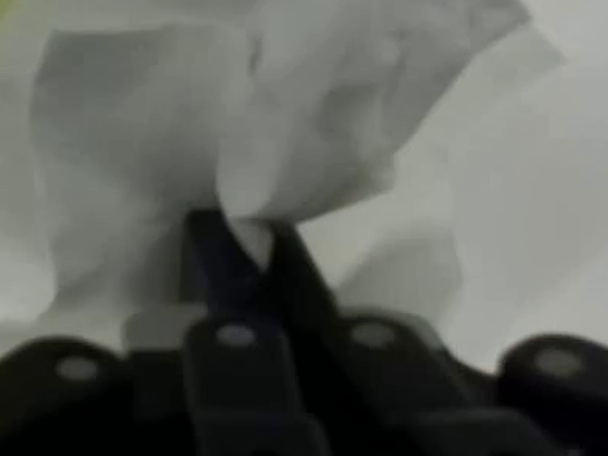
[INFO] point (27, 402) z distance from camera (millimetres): 112
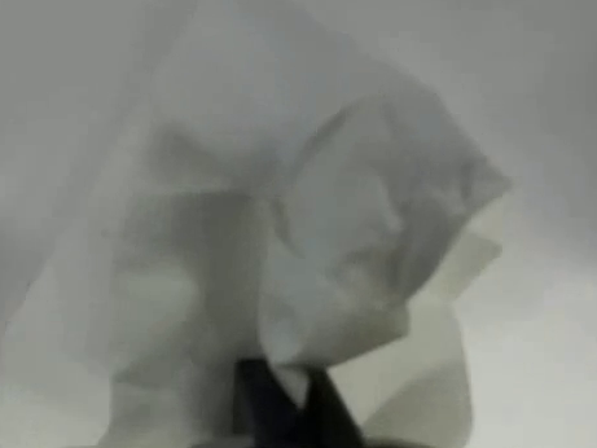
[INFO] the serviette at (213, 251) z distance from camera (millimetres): 163
